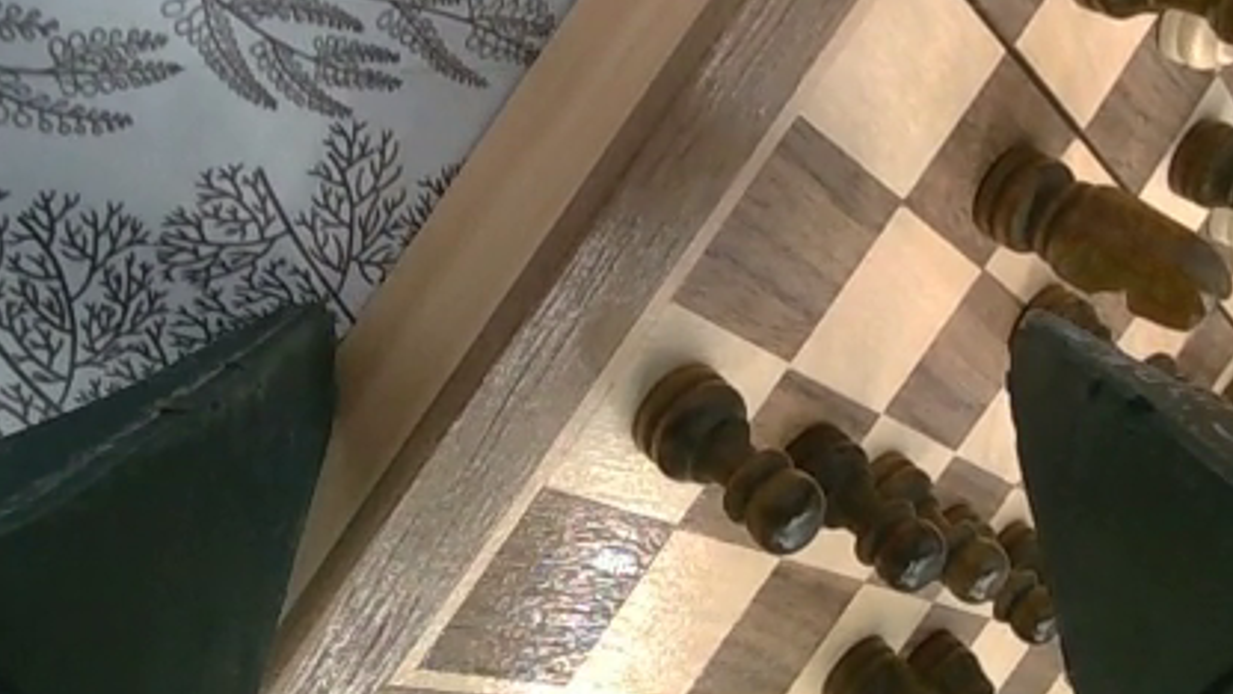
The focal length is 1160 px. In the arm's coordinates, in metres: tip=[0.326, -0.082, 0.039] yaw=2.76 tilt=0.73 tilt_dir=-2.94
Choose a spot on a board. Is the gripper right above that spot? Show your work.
Board: pixel (742, 152)
Spot straight below the gripper: (650, 326)
Gap right in the picture ≈ 0.014 m
Gap up in the picture ≈ 0.022 m
Picture right, in the arm's axes = (cos(yaw), sin(yaw)) = (cos(2.76), sin(2.76)) = (-0.928, 0.372)
Picture up, in the arm's axes = (-sin(yaw), cos(yaw)) = (-0.372, -0.928)
Move = gap right * picture right + gap up * picture up = 0.014 * (-0.928, 0.372) + 0.022 * (-0.372, -0.928) = (-0.021, -0.015) m
New position = tip + move = (0.326, -0.082) + (-0.021, -0.015) = (0.305, -0.097) m
Distance to move = sqrt((-0.021)^2 + (-0.015)^2) = 0.026 m
Lined up (within 0.02 m)? 0.026 >= 0.02, so no
